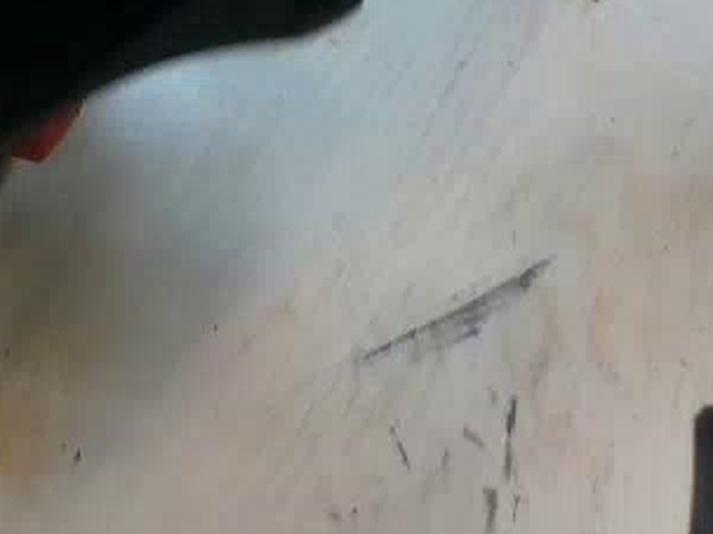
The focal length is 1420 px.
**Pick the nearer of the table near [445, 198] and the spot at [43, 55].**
the spot at [43, 55]

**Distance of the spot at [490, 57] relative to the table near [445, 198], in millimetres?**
around 69 millimetres

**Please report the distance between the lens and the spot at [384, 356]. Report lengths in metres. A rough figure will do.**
around 0.40 metres

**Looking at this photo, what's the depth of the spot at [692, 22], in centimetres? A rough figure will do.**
around 50 centimetres

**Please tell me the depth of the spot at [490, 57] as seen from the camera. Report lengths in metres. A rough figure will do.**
around 0.49 metres

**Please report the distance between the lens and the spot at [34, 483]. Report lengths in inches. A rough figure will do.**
around 14 inches

